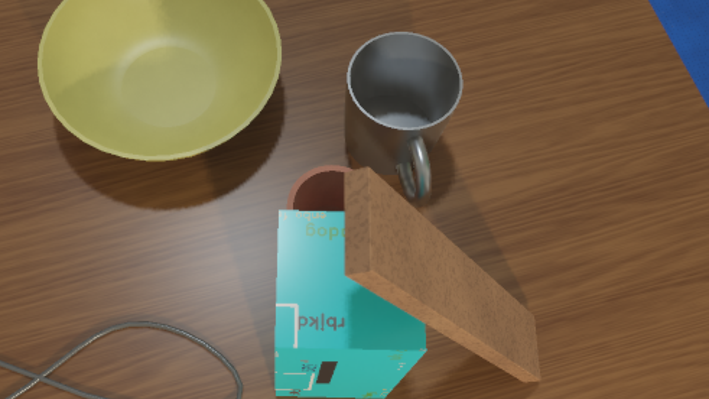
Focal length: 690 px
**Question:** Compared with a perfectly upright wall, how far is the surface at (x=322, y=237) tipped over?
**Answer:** 90°

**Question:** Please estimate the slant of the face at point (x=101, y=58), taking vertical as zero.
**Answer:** 55°

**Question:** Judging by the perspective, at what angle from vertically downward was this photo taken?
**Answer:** 26°

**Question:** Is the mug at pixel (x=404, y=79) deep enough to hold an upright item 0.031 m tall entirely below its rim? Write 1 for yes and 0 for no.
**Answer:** 1

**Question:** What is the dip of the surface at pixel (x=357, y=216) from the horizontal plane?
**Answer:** 34°

